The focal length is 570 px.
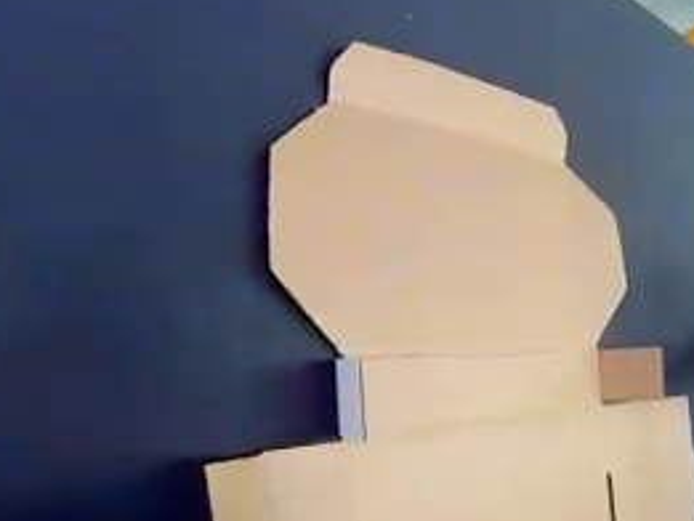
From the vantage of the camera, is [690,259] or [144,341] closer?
[144,341]

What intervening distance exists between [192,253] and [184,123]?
2.60 inches

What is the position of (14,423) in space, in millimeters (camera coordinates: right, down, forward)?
(-139, 55, 193)

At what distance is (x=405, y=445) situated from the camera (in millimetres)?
265

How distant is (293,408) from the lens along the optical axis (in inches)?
9.76

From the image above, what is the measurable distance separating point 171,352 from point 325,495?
0.09m

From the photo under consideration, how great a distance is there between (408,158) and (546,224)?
0.360ft

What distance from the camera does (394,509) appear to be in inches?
9.92

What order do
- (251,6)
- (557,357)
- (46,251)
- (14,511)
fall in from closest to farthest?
1. (14,511)
2. (46,251)
3. (251,6)
4. (557,357)

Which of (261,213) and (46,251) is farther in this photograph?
(261,213)

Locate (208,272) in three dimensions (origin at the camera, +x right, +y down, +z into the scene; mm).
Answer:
(-62, 3, 249)

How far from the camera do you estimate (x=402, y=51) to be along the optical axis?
341 mm

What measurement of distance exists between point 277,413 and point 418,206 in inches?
5.39

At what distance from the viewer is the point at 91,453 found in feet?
0.67

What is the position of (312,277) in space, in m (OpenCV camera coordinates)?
(-0.016, 0.008, 0.268)

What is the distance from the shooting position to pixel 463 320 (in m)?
0.30

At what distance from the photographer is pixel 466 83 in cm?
35.3

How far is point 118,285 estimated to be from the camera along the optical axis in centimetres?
23.0

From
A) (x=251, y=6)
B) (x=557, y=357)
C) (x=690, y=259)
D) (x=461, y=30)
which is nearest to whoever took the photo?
(x=251, y=6)

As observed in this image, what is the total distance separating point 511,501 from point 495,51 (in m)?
0.31

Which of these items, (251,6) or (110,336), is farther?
(251,6)

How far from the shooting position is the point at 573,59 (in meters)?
0.43

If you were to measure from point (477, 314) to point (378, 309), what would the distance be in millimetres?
63
